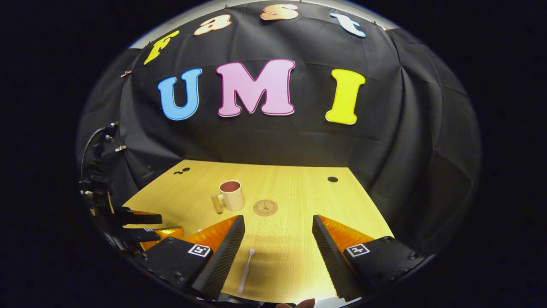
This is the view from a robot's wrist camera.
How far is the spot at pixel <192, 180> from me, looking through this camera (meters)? 0.620 m
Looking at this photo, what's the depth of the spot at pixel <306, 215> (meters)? 0.413 m
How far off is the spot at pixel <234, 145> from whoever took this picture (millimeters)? 714 mm
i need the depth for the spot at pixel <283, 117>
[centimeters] 61.3 cm
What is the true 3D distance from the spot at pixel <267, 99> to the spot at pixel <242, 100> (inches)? 4.6 in
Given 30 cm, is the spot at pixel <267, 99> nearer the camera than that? no
